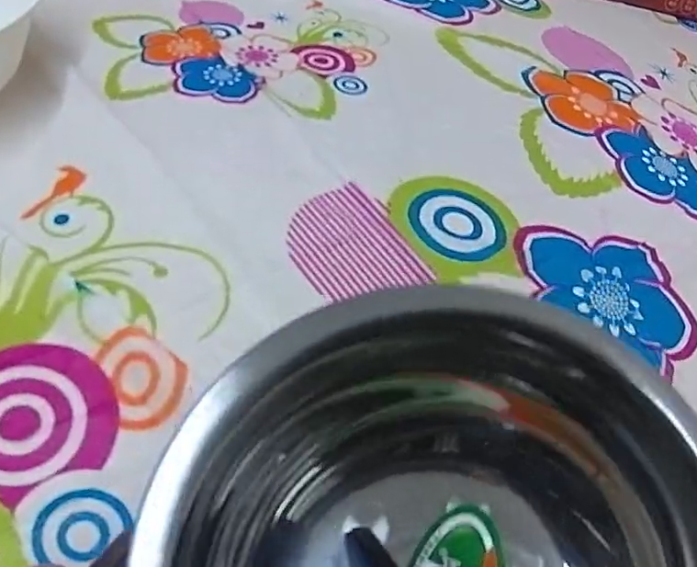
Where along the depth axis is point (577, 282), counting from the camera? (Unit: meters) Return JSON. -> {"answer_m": 0.257}
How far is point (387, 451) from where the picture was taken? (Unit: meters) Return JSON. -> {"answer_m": 0.160}
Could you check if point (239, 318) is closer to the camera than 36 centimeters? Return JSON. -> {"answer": true}
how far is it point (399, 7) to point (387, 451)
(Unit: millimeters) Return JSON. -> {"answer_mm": 293}
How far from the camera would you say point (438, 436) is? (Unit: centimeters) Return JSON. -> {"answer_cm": 16.4}
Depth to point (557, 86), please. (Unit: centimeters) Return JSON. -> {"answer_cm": 35.5}
